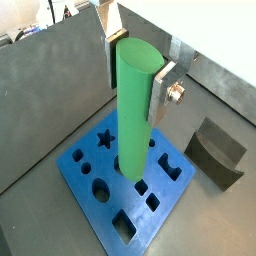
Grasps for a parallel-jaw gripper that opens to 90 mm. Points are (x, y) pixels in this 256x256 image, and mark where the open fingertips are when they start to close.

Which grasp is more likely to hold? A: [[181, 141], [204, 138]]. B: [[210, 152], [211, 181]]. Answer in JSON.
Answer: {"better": "B", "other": "off_balance"}

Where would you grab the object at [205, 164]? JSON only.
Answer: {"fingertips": [[183, 148], [207, 145]]}

